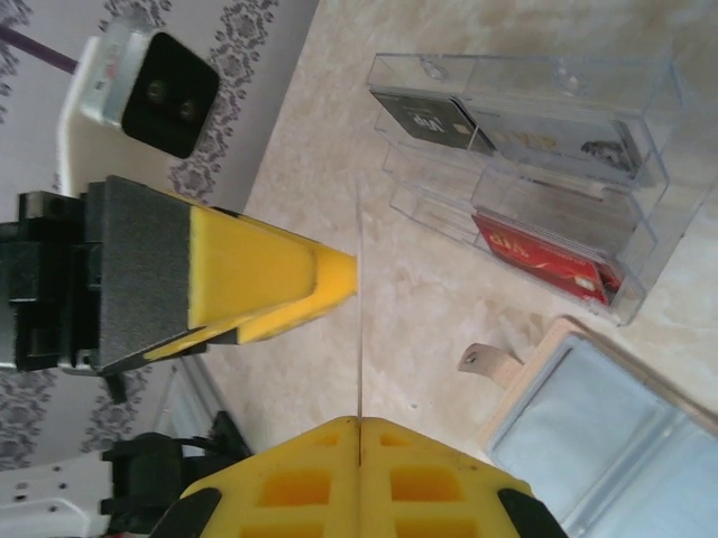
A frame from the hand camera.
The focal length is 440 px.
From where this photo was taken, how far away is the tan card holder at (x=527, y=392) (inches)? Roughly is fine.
11
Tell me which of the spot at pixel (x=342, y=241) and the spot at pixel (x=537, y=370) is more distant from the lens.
spot at pixel (x=342, y=241)
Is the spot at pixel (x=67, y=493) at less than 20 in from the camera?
Yes.
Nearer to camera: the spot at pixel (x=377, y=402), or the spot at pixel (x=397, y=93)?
spot at pixel (x=397, y=93)
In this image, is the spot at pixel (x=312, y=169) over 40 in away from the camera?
No.
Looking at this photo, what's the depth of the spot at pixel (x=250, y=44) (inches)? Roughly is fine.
26
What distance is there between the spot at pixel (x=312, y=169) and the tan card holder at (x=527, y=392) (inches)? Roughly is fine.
15
